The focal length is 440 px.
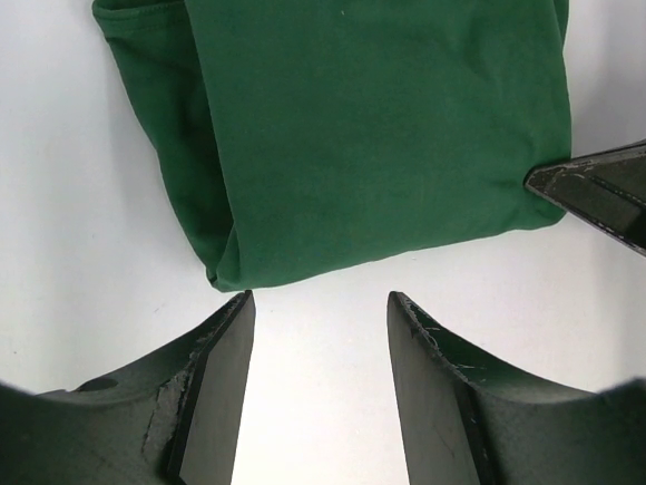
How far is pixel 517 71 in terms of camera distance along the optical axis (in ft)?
0.848

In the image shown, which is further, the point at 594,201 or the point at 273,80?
the point at 594,201

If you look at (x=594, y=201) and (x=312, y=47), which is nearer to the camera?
(x=312, y=47)

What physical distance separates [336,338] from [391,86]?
0.519 feet

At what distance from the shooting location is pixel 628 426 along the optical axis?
0.123ft

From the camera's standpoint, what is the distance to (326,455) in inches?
11.61

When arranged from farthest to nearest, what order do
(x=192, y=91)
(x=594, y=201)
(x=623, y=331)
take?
(x=623, y=331) > (x=594, y=201) > (x=192, y=91)

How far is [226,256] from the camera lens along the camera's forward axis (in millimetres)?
217

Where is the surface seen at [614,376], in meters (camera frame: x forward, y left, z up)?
(0.346, -0.236, -0.108)

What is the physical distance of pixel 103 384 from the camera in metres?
0.075

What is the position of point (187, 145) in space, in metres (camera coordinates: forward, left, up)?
(0.237, 0.074, 0.053)

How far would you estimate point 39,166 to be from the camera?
0.234 m

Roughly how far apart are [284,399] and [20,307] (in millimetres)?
164

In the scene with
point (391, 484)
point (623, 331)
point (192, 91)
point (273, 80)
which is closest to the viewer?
point (273, 80)

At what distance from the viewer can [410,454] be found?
115 millimetres

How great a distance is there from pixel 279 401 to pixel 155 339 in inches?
3.47

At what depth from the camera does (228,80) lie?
0.208m

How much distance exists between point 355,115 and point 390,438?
0.222 meters

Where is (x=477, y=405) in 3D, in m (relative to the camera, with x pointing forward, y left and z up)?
(0.065, -0.023, -0.024)

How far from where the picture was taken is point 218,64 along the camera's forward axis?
0.207 metres

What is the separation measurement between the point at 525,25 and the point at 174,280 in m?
0.257

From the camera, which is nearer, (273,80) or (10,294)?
(273,80)

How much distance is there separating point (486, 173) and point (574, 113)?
0.105 metres
